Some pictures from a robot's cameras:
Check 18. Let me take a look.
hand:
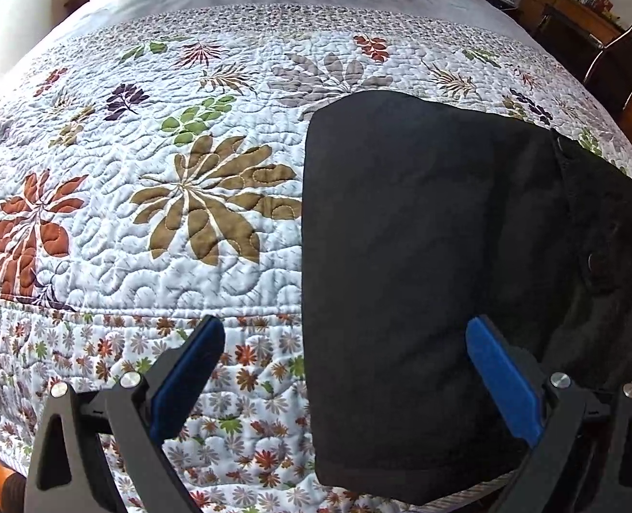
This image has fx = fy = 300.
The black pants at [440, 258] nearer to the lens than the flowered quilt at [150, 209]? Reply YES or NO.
YES
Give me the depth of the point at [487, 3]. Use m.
about 0.755 meters
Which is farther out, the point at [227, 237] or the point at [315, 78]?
the point at [315, 78]
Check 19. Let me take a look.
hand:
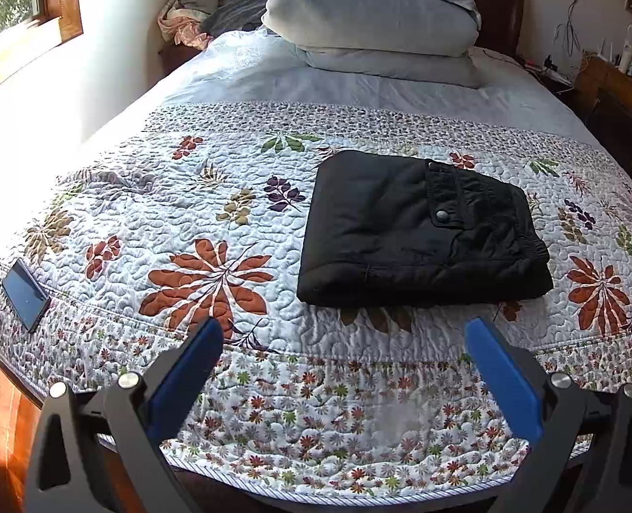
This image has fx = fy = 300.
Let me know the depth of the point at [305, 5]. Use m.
about 0.652 meters
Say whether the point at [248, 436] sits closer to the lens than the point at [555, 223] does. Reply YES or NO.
YES
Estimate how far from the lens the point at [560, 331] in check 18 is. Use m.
about 0.119 meters
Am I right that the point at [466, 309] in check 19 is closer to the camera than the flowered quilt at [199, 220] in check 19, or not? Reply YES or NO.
YES
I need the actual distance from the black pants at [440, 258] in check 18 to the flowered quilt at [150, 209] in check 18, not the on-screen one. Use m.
about 0.212 meters
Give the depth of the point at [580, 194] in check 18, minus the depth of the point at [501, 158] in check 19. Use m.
-0.426 meters
